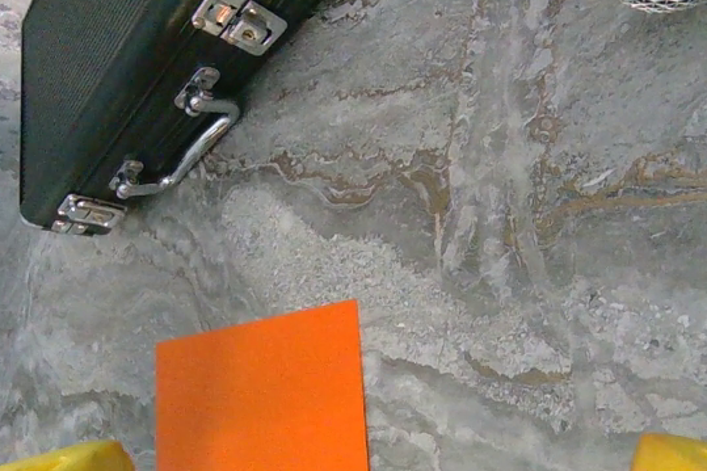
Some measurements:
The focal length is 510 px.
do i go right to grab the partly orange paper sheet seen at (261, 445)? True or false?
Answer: false
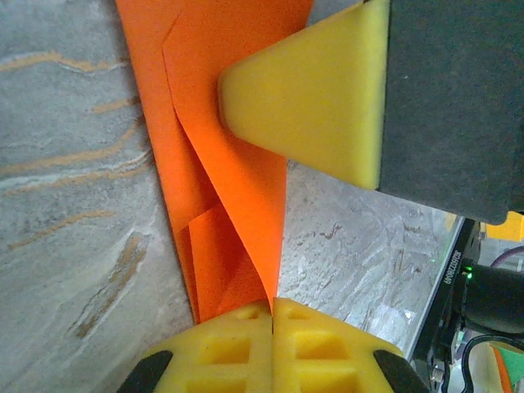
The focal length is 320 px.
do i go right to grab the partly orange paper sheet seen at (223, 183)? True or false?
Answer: false
